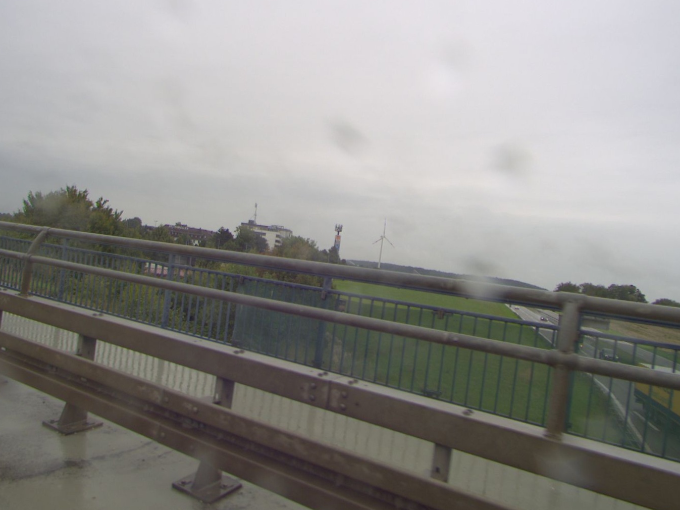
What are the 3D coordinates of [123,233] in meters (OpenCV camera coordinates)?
(-18.58, -1.77, 41.27)

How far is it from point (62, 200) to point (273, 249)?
21354 millimetres

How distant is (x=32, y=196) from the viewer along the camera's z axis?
161ft

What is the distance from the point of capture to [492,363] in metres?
4.75

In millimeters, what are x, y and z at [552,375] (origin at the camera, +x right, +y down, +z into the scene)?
(1846, 1019, 4543)

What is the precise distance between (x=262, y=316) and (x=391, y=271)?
138 inches

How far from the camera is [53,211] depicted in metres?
43.2

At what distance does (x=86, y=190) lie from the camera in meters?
49.9

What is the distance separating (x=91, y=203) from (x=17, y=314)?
174 feet

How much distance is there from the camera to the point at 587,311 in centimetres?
7325

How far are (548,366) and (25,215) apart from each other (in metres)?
57.6

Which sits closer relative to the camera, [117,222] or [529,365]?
[529,365]

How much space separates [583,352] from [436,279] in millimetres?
700

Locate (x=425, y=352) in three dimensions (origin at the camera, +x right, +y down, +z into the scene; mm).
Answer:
(839, 935, 5029)

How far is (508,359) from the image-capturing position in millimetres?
4707

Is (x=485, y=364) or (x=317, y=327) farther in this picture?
(x=317, y=327)

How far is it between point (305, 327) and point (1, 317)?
3019 mm

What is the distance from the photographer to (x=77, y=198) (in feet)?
160

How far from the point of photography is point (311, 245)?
176ft

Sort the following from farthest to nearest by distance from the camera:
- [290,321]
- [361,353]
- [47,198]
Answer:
[47,198] → [290,321] → [361,353]

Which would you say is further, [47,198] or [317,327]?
[47,198]

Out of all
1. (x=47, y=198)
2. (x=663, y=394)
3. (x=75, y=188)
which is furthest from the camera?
(x=75, y=188)

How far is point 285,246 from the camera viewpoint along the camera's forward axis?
57.9 meters
